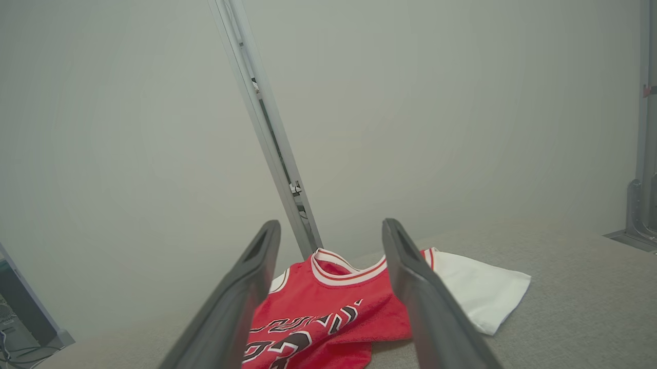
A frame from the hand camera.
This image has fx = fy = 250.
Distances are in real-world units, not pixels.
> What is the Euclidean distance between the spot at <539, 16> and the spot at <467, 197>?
47.4 centimeters
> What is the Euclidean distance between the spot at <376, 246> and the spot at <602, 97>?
70.5 centimeters
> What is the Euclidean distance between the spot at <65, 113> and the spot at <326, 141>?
69.0 centimeters
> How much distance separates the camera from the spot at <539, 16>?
58.0 centimeters
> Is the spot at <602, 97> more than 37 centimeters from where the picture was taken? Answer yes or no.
yes
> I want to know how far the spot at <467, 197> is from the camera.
68.9 centimeters
